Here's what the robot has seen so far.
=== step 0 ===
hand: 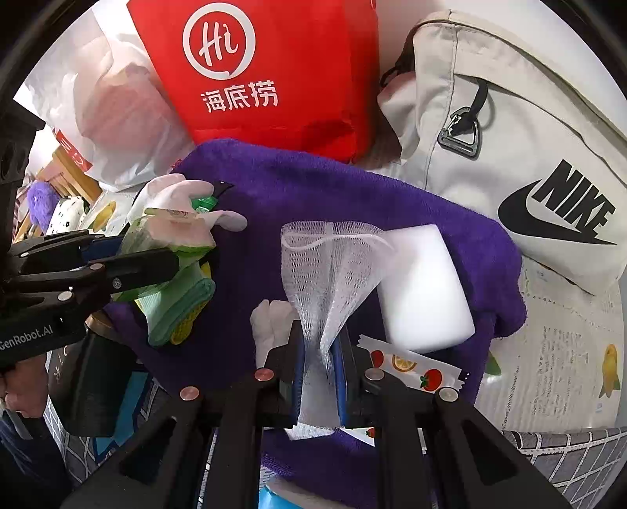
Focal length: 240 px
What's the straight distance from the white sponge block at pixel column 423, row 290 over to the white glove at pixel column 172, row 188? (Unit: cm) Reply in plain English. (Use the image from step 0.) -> My estimate is 19.1 centimeters.
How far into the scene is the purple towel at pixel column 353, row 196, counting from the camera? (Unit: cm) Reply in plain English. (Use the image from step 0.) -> It's roughly 19.5 centimeters from the lens.
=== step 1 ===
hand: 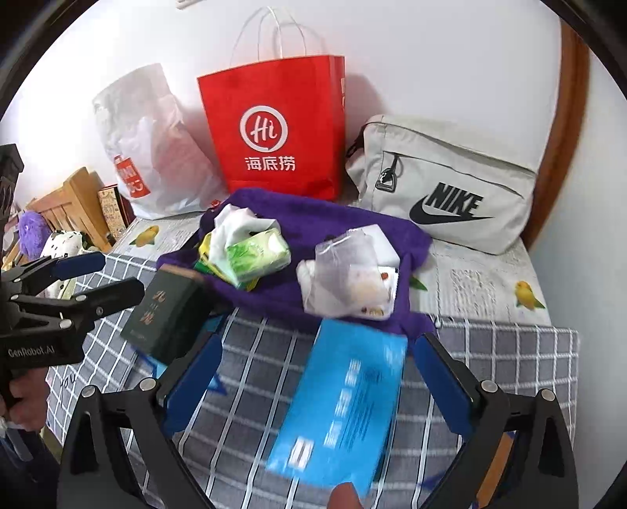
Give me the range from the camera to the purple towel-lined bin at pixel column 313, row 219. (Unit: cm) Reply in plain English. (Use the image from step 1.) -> About 41.0 centimeters.
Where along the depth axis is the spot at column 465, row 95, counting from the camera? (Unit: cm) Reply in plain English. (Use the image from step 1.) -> 31.8 centimeters or so.
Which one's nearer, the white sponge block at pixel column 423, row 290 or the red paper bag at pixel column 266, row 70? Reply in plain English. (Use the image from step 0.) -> It looks like the white sponge block is nearer.
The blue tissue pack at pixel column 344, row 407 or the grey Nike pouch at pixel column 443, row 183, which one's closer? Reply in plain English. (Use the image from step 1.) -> Going with the blue tissue pack.
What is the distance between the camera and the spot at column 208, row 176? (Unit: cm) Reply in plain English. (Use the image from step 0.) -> Roughly 25.1 centimeters from the viewpoint.
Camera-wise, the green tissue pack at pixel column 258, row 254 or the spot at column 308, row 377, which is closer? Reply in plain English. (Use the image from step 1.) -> The spot at column 308, row 377 is closest.
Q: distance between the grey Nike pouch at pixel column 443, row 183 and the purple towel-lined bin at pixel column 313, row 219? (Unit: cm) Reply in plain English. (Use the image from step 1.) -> 22.4 centimeters or so.
